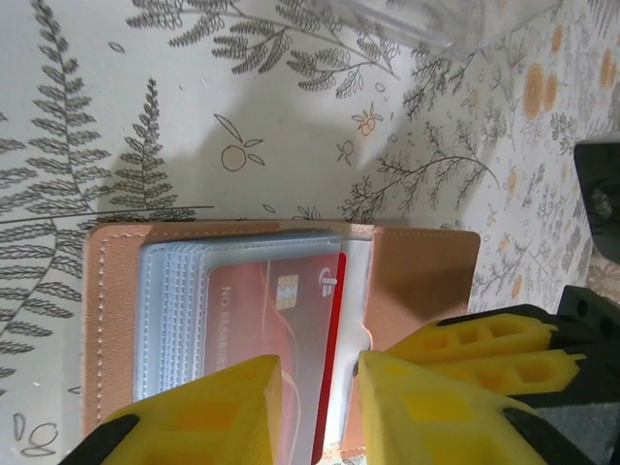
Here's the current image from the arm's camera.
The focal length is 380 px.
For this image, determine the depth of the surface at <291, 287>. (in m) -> 0.123
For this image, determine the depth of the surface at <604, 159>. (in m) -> 0.117
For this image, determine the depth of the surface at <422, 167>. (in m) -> 0.190
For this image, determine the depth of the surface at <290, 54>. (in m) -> 0.123
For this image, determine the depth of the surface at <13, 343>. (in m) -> 0.085
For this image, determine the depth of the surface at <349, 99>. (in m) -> 0.145
